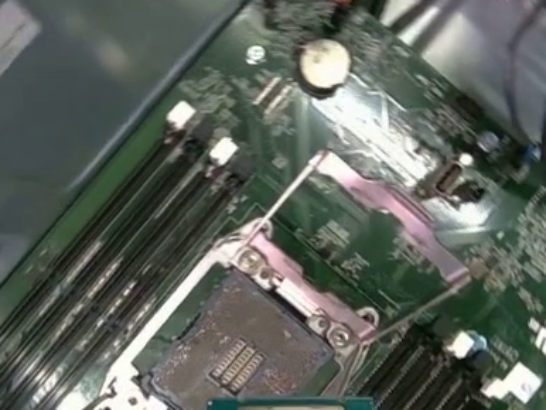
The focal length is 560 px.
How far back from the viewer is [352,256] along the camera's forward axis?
226 millimetres

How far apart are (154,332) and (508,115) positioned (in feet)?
0.579

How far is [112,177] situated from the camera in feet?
0.721

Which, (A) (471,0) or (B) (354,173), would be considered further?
(A) (471,0)

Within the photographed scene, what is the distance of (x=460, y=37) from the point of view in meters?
0.252

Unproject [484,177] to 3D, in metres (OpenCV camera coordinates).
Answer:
(0.087, -0.011, 0.233)

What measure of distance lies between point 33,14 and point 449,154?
17.0cm

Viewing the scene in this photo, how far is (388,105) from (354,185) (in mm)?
36

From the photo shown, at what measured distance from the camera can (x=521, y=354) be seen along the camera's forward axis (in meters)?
0.228

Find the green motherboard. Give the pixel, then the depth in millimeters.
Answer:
[542, 280], 231 millimeters

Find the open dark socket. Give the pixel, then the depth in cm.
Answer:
(229, 352), 21.7 cm

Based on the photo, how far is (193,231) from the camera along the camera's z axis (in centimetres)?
21.7

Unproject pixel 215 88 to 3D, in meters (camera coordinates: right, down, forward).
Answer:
(-0.023, -0.046, 0.227)

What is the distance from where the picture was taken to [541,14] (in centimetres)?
25.3

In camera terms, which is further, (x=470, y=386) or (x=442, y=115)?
(x=442, y=115)

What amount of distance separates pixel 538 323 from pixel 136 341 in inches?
6.42

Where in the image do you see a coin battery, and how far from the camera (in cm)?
(321, 64), 22.5 cm

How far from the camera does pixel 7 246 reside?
0.199 meters

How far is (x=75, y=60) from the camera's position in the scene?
14.4 cm
